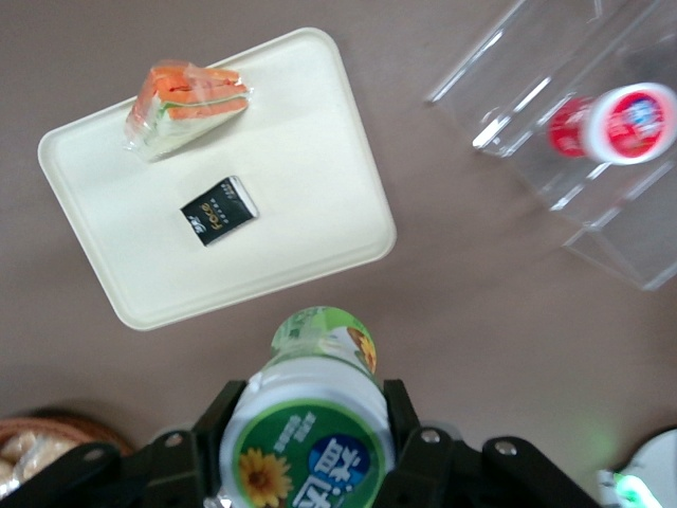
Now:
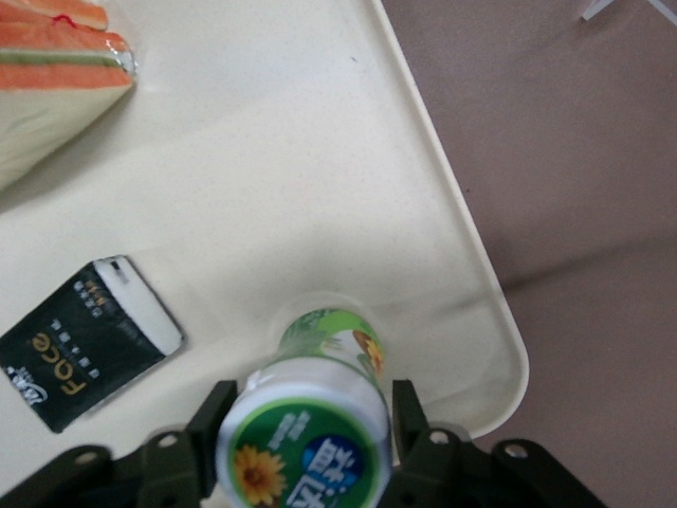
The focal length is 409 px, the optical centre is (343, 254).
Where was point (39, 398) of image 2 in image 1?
[201, 229]
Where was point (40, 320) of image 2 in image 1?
[206, 198]
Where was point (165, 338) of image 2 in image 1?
[252, 210]
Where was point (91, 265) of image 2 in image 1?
[228, 178]
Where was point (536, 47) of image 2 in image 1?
[409, 109]
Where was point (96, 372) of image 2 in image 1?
[227, 220]
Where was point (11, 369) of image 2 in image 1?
[190, 217]
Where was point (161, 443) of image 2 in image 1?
on the gripper
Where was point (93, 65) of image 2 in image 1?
[237, 99]
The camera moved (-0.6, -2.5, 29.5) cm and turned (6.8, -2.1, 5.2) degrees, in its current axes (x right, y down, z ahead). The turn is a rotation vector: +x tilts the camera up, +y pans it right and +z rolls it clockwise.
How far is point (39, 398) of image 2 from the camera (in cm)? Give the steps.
Match in image 1: (201, 229)
Lens distortion: small
Without the rotation = (201, 229) rotated by (-6.8, 2.1, -5.2) degrees = (218, 290)
Parallax in x = 218 - 39 = 179 px
Pixels from centre = 218 - 343 = -125 px
Depth = (focal length × move right - pixels from centre × move ahead) / parallax = (409 × (-0.6) - (-125) × 29.5) / 179 = (-245.4 - (-3687.5)) / 179 = 3442.1 / 179 = 19.2 cm
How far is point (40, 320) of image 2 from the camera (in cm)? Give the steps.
Match in image 1: (206, 198)
Lens distortion: small
Without the rotation = (206, 198) rotated by (-6.8, 2.1, -5.2) degrees = (221, 259)
Parallax in x = 221 - 40 = 181 px
Pixels from centre = 221 - 343 = -122 px
Depth = (focal length × move right - pixels from centre × move ahead) / parallax = (409 × (-0.6) - (-122) × 29.5) / 181 = (-245.4 - (-3599)) / 181 = 3353.6 / 181 = 18.5 cm
